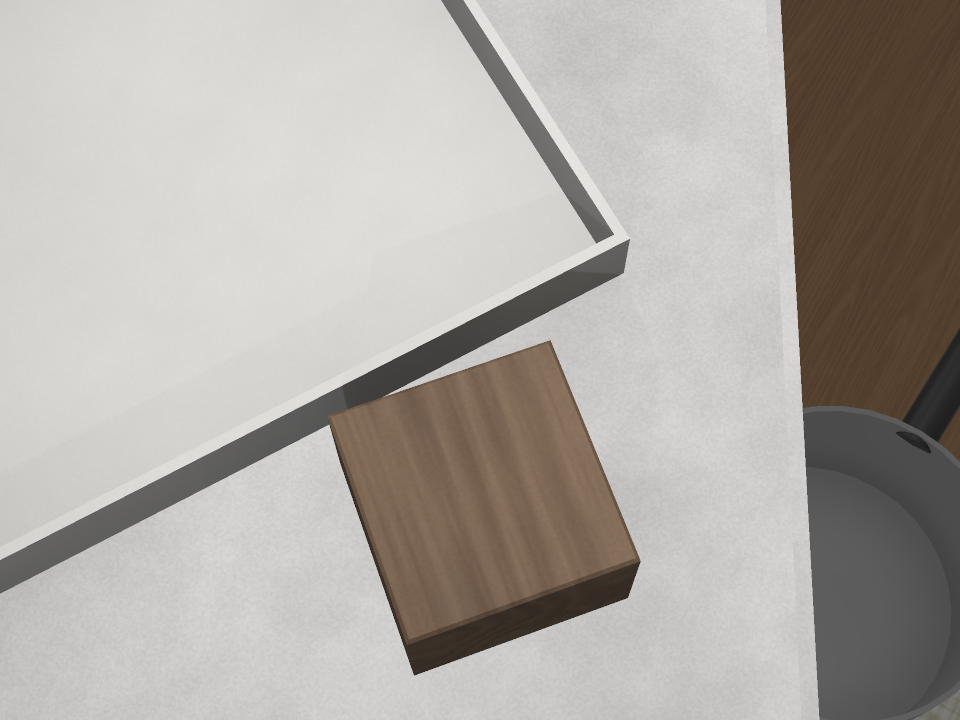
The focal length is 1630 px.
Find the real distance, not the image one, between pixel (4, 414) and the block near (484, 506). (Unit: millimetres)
About 124 mm apart.
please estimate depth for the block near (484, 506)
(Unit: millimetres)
349 mm from the camera.
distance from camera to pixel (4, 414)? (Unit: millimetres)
It's roughly 392 mm from the lens.
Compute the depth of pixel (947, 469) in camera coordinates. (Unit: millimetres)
Close to 871 mm.
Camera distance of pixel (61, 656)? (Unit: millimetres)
It's 374 mm away.
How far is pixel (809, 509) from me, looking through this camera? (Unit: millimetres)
The camera is 947 mm from pixel (809, 509).
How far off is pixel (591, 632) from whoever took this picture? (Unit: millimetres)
About 375 mm.
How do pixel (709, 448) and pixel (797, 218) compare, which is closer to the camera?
Looks like pixel (709, 448).
